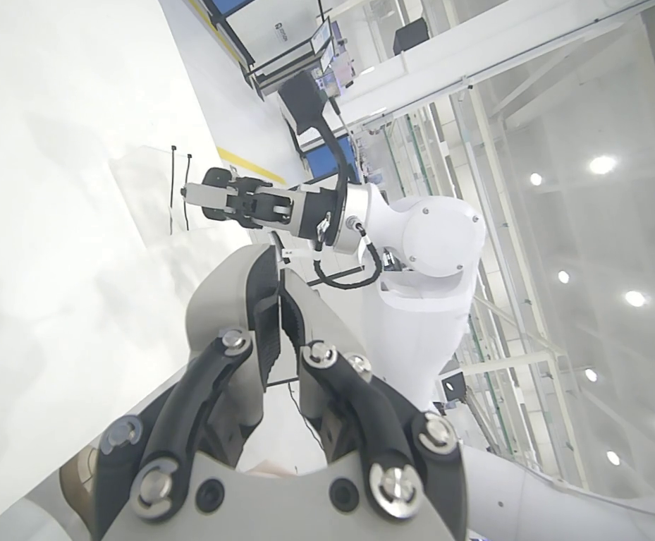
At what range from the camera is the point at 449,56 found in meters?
3.37

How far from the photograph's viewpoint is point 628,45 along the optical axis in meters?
2.82

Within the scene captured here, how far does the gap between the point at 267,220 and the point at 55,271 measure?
0.18 metres

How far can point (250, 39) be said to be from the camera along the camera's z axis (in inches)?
118.26

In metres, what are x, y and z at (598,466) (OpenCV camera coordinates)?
(3.507, 2.558, 4.643)

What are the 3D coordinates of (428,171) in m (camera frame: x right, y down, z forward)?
(1.402, -1.413, 4.802)

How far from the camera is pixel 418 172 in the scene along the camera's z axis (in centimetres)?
481.6

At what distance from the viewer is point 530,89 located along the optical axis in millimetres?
3971

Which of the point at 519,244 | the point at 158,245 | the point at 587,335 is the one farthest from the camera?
the point at 519,244

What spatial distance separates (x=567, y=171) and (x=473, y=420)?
339.1 centimetres

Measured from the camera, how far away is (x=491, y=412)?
16.485ft

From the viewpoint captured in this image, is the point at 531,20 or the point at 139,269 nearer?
the point at 139,269

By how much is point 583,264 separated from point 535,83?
2.08 metres

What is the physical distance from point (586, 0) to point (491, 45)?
697mm

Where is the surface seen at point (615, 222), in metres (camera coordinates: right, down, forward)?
(2.716, -0.469, 3.466)

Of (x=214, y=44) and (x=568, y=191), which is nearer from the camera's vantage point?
(x=214, y=44)

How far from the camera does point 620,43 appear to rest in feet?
9.45

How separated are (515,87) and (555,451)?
15.683 ft

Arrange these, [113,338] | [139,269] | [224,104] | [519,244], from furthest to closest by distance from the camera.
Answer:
[519,244] > [224,104] > [139,269] > [113,338]

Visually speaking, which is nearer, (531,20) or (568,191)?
(531,20)

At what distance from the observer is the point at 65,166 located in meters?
0.23

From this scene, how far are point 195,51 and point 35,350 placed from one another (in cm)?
251.4

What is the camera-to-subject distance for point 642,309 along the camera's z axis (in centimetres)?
348.0
